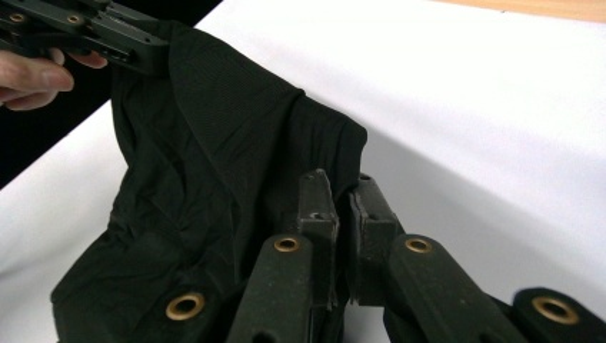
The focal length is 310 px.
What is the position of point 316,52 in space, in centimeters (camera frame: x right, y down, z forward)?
(1.4, -12.1, 31.5)

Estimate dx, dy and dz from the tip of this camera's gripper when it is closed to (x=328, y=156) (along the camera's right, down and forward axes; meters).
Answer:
(0.002, -0.013, 0.016)

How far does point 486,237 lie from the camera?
0.160m

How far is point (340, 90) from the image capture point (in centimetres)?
26.8

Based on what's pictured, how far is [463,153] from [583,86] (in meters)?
0.078

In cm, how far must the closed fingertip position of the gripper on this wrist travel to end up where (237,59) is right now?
10.7

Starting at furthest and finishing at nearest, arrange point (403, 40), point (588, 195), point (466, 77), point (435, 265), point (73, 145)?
1. point (73, 145)
2. point (403, 40)
3. point (466, 77)
4. point (588, 195)
5. point (435, 265)

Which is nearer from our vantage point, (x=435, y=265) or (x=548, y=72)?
(x=435, y=265)

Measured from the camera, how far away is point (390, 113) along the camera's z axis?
23.0 cm

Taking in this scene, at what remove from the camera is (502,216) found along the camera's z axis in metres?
0.163

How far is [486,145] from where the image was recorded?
18.8 cm

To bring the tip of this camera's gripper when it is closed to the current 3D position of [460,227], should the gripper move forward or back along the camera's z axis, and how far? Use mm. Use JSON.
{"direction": "forward", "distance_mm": 55}

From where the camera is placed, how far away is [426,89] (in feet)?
0.754

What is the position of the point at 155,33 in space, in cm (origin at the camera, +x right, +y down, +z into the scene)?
(-8.5, -8.0, 17.9)

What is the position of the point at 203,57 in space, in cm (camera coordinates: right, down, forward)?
(-5.8, -6.6, 18.1)

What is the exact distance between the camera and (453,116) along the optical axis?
0.682 ft

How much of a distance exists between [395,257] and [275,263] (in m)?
0.025

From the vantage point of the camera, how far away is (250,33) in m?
0.397

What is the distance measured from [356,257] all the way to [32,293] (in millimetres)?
354

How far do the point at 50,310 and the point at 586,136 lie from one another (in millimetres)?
409

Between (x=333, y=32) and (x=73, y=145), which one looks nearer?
(x=333, y=32)

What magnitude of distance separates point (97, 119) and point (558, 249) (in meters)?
0.521

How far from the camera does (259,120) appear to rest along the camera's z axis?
165mm

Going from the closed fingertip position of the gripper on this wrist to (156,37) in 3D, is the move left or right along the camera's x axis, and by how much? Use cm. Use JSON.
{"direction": "left", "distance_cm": 9.2}

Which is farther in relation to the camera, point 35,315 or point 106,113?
point 106,113

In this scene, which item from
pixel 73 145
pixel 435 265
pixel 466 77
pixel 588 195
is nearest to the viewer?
pixel 435 265

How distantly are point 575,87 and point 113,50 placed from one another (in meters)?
0.269
